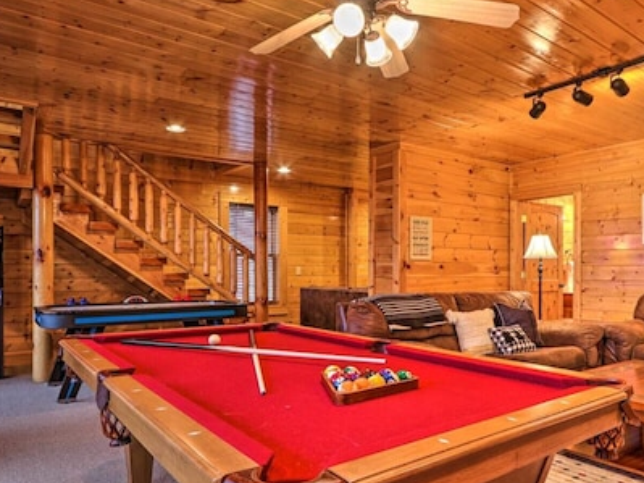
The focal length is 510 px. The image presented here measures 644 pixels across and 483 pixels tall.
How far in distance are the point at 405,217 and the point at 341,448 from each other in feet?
14.1

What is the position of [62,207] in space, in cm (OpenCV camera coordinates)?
(-259, -33, 541)

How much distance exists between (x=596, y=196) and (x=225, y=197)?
4847 millimetres

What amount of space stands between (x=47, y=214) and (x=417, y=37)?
380 centimetres

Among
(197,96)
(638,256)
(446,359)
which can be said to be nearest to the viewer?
(446,359)

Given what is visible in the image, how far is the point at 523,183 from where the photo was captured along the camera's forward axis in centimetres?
614

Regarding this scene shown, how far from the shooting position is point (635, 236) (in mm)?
5053

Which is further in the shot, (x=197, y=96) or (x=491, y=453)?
(x=197, y=96)

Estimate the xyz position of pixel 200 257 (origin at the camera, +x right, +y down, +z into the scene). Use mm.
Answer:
(-1597, 229, 7000)

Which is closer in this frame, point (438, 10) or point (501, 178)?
point (438, 10)

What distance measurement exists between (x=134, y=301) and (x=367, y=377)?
4271 mm

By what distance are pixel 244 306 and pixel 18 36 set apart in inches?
99.8

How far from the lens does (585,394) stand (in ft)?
4.47

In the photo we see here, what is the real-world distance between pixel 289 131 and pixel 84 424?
10.1 feet

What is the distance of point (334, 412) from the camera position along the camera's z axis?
131 centimetres

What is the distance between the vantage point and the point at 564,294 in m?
7.65

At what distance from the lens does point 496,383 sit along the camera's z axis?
63.4 inches

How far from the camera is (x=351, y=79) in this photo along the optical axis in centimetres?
371

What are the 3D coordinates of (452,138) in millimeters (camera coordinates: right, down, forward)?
(1329, -1036, 5138)

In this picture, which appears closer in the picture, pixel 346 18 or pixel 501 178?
pixel 346 18

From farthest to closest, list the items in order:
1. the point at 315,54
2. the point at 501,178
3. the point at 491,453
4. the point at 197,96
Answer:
the point at 501,178 > the point at 197,96 > the point at 315,54 > the point at 491,453

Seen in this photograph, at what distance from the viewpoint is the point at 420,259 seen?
209 inches

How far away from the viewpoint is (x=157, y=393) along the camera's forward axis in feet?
4.89
